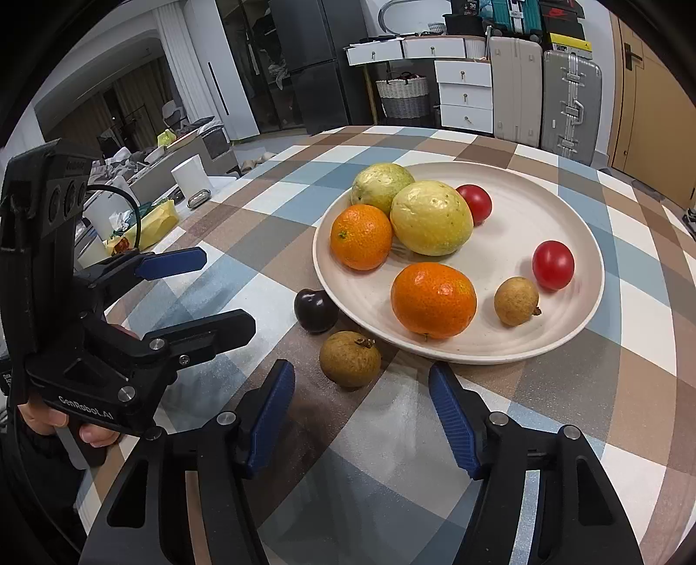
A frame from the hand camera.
What depth does the camera see the plate at (575, 327) at?
a) 48 millimeters
b) 34 millimeters
c) 98 millimeters
d) 69 millimeters
c) 98 millimeters

Out of the point at (450, 101) and the point at (403, 440), which is closer in?
a) the point at (450, 101)
b) the point at (403, 440)
b) the point at (403, 440)

Which has the larger depth value, the point at (518, 406) or the point at (511, 101)?
a) the point at (518, 406)
b) the point at (511, 101)
b) the point at (511, 101)

How far into the scene is the point at (429, 234), counting from the camera?
a) 254 millimeters
b) 45 millimeters
c) 80 millimeters
d) 143 millimeters
d) 143 millimeters

